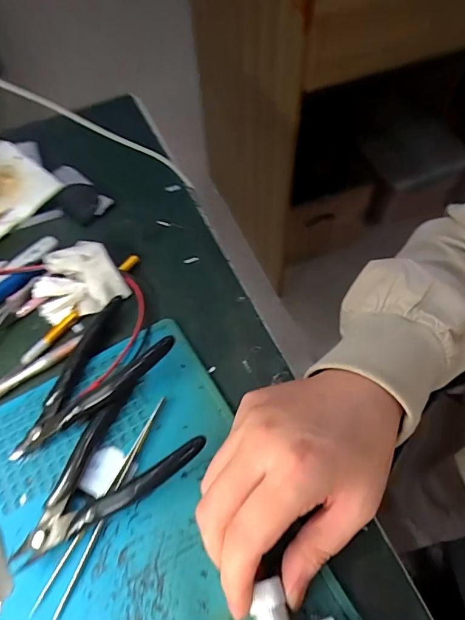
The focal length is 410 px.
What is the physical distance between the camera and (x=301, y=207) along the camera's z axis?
112.8 cm

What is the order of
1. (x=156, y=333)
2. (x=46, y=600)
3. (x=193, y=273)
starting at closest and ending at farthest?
(x=46, y=600), (x=156, y=333), (x=193, y=273)

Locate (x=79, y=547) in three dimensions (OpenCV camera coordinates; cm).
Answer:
(-8.8, 13.8, 23.8)

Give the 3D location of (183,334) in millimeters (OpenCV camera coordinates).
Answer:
(-37, 18, 309)

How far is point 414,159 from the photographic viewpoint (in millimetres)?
1202

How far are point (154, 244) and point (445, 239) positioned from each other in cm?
24.6

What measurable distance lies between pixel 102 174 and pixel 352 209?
948 mm

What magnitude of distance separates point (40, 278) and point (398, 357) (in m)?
0.272

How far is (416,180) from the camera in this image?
3.940 ft

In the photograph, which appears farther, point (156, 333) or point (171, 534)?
point (156, 333)

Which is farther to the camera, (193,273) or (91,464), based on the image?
(193,273)

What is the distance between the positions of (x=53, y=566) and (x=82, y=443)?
69mm

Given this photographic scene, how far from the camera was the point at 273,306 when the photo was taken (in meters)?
1.259

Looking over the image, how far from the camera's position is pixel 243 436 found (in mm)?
222

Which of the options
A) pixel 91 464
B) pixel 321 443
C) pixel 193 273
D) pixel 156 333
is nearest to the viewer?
pixel 321 443

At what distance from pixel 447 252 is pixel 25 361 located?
13.26 inches

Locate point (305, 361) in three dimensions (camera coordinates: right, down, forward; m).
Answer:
(0.192, 0.138, 1.090)

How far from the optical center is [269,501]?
0.194m

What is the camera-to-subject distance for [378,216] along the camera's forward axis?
126.1 centimetres

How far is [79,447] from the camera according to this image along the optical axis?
270 millimetres

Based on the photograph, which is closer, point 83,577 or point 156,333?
point 83,577

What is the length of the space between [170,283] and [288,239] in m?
1.013

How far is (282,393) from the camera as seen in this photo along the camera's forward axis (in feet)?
0.795
